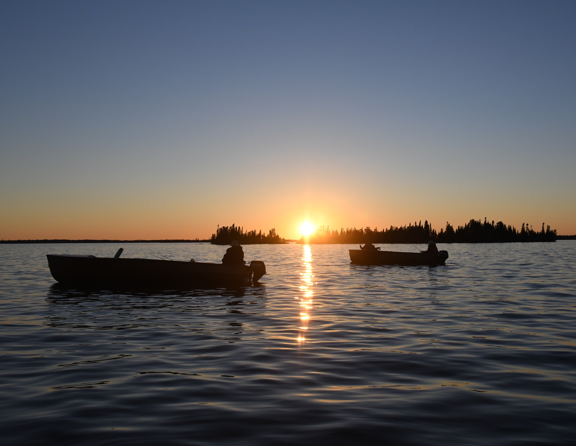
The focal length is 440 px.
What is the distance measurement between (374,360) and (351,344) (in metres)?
1.51

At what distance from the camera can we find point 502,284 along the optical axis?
23.9 meters

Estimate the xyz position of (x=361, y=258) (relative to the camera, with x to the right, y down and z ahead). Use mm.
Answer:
(7219, 3486, 42469)

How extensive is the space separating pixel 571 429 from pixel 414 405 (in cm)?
188

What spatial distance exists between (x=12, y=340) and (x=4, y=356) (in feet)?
6.40

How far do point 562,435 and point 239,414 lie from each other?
13.1 ft

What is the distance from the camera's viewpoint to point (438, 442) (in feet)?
16.4

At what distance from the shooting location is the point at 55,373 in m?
7.84

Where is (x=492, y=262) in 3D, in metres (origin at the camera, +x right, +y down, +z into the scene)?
(21.54, 4.21, 45.81)

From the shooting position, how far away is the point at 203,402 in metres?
6.29

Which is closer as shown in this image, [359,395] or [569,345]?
[359,395]

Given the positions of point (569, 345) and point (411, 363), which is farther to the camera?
point (569, 345)

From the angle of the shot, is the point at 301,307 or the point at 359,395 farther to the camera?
the point at 301,307

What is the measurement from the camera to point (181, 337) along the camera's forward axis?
438 inches

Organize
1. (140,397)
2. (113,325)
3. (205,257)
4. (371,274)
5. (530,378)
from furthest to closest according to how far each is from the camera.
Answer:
(205,257) > (371,274) > (113,325) > (530,378) > (140,397)

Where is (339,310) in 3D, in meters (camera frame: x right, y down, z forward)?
(1.87, 3.18, 15.88)

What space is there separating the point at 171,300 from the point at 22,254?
242ft

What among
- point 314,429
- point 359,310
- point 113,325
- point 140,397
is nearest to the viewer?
point 314,429

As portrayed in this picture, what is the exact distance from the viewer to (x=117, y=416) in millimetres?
5758

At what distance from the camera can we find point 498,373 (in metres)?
7.92

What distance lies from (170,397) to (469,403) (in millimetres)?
4378

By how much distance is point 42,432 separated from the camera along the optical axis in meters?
5.26

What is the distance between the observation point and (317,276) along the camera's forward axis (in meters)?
32.3
